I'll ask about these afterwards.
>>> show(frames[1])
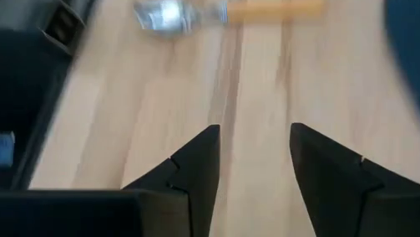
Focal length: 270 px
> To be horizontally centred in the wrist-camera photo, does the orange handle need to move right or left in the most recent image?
Left
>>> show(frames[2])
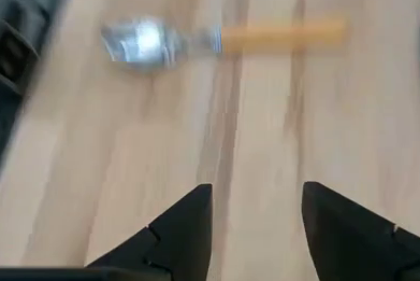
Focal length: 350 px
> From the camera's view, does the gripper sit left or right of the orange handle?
Left
